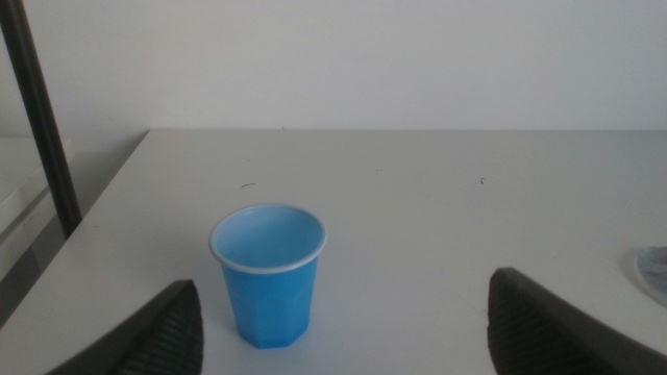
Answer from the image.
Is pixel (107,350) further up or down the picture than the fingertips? down
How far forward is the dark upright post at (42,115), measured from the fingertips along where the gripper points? 29.9 cm
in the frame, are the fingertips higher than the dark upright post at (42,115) no
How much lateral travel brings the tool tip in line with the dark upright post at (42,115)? left: 25.1 cm
